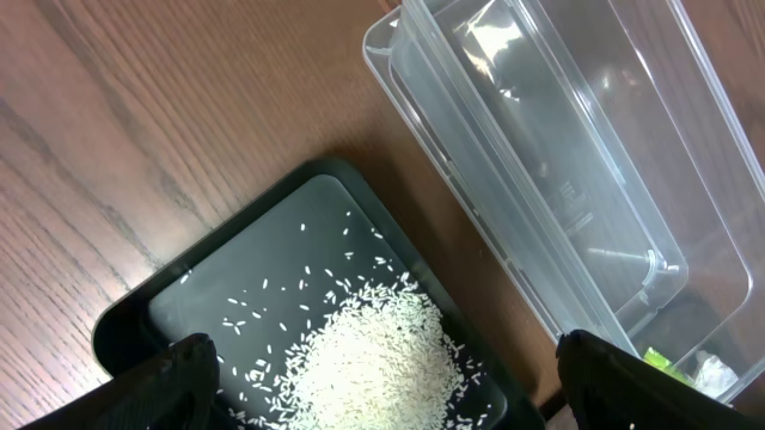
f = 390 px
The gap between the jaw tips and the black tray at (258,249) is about 20cm.
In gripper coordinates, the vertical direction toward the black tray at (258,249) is down.
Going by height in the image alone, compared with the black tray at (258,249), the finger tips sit lower.
